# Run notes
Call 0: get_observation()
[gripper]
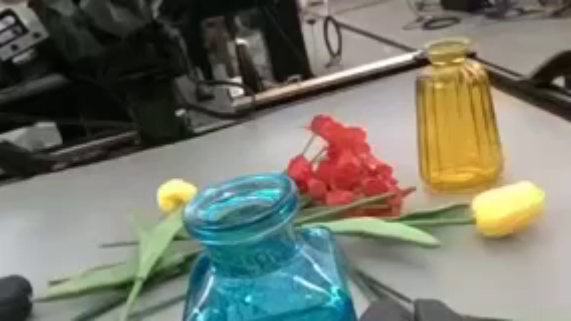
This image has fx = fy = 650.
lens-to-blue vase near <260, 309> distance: 24.4 centimetres
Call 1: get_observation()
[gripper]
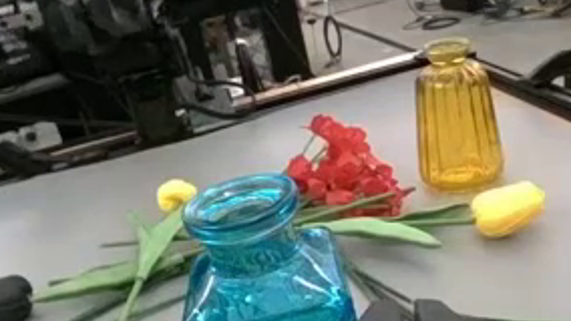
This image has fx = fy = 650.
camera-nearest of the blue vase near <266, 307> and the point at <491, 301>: The blue vase near <266, 307>
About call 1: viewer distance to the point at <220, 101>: 84.1 centimetres
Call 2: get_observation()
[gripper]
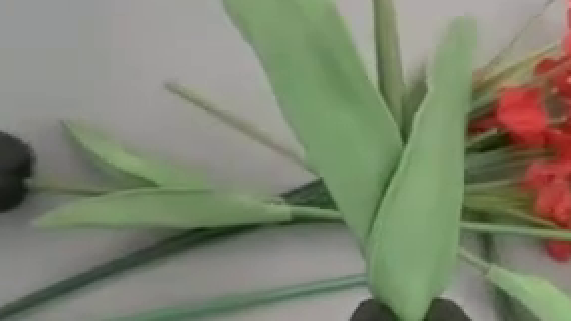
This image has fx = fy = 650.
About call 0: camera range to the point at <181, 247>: 51.8 centimetres
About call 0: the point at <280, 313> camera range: 24.3 centimetres
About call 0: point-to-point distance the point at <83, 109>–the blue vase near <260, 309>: 83.4 centimetres
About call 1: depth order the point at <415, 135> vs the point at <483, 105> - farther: The point at <415, 135>
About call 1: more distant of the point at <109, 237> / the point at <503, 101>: The point at <503, 101>
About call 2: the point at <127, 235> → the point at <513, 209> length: 17.9 centimetres
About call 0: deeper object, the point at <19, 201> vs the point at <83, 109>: The point at <83, 109>
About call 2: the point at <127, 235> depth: 29.8 centimetres
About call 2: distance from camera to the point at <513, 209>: 30.4 centimetres
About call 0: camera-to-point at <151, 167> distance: 70.7 centimetres
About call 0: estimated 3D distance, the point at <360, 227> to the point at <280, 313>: 20.7 centimetres
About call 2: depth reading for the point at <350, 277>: 29.5 centimetres
